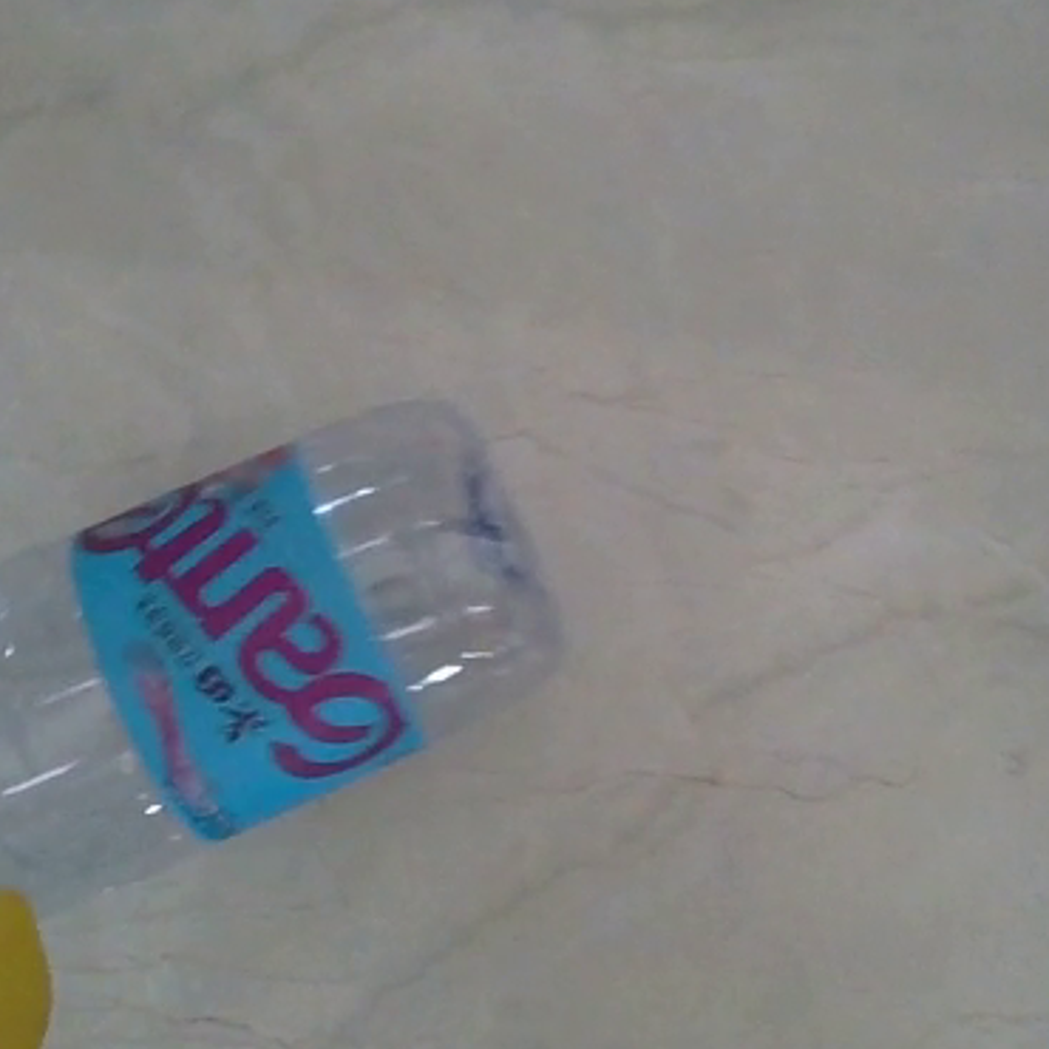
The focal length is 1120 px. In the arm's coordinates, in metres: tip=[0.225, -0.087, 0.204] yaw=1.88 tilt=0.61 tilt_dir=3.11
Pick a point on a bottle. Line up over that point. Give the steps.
Bottle: pixel (148, 684)
Spot straight below the gripper: (398, 757)
Error right in the image ≈ -0.051 m
Error up in the image ≈ 0.019 m
Image right, in the arm's axes = (cos(yaw), sin(yaw)) = (cos(1.88), sin(1.88)) = (-0.304, 0.953)
Image up, in the arm's axes = (-sin(yaw), cos(yaw)) = (-0.953, -0.304)
Move = error right * image right + error up * image up = -0.051 * (-0.304, 0.953) + 0.019 * (-0.953, -0.304) = (-0.003, -0.054) m
Goal = tip + move = (0.225, -0.087) + (-0.003, -0.054) = (0.222, -0.141) m
Distance to move = sqrt((-0.003)^2 + (-0.054)^2) = 0.054 m
Lined up before moving (within 0.02 m)? 0.054 >= 0.02, so no
